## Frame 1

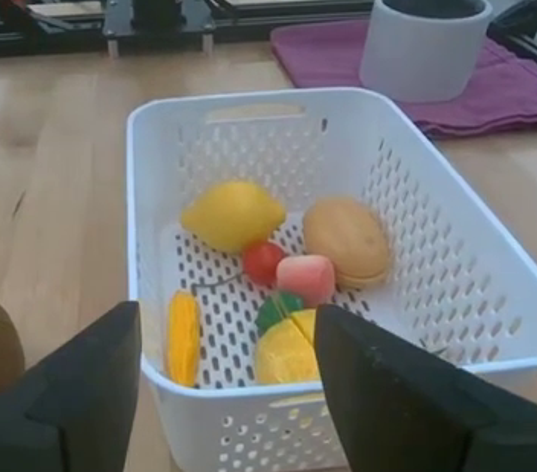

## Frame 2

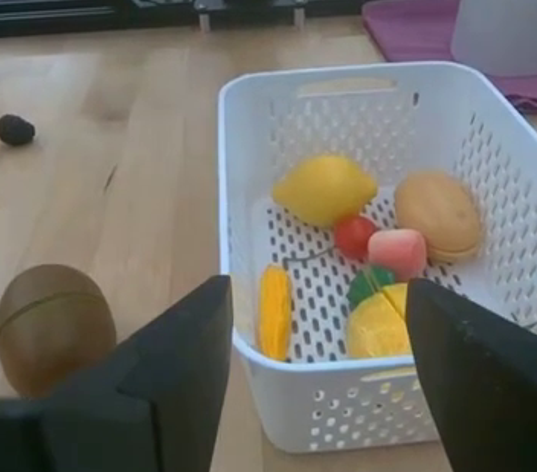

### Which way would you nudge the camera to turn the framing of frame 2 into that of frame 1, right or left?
Right.

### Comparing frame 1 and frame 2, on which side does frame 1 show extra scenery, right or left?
Right.

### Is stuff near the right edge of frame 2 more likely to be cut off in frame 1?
No.

